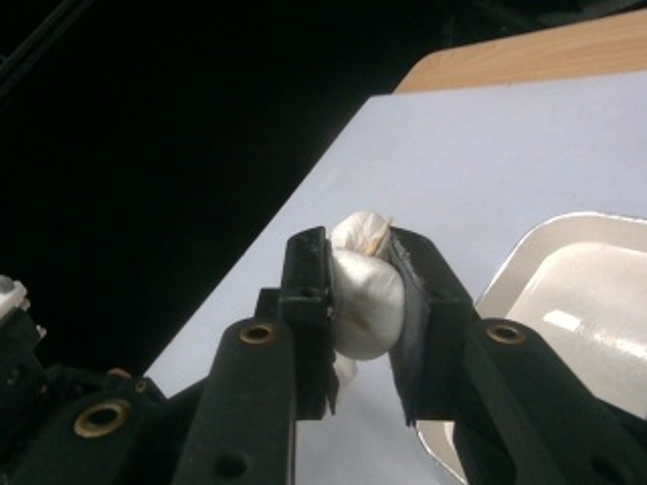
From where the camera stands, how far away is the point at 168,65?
2.964 ft

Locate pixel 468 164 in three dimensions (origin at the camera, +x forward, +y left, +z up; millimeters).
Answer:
(346, -113, 61)

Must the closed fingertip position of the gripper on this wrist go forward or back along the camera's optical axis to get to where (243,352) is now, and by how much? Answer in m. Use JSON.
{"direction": "back", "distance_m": 0.047}

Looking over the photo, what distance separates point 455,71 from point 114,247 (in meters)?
0.775

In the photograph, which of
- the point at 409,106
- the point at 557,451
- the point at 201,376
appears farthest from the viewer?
the point at 409,106

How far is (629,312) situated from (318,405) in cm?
18.9

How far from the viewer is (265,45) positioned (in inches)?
38.45

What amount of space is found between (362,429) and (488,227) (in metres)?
0.152

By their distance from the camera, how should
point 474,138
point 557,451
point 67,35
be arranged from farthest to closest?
point 67,35 → point 474,138 → point 557,451

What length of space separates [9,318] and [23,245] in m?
0.857

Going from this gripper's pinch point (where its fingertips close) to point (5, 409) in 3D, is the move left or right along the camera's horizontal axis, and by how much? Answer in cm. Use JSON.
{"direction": "left", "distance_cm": 12.7}

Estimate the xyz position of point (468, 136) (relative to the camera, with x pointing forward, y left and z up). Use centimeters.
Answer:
(36.8, -12.0, 8.8)

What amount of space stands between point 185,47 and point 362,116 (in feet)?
1.878

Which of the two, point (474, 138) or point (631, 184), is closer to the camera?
point (631, 184)

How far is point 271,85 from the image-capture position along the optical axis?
3.286 ft

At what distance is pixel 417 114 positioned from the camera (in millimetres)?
444

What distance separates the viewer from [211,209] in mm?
1003

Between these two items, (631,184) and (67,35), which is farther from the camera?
(67,35)

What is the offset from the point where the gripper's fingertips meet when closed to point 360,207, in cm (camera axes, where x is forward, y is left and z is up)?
(29.4, -2.8, 3.9)

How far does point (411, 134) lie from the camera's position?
0.429 metres

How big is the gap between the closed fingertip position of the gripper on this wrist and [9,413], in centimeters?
14.9

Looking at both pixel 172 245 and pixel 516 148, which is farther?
pixel 172 245

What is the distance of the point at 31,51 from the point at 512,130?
35.28 inches

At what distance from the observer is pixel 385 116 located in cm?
48.5

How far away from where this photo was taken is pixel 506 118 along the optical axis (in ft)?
1.150

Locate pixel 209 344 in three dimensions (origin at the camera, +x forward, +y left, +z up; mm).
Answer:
(431, 113, -101)

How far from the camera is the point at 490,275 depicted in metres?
0.269
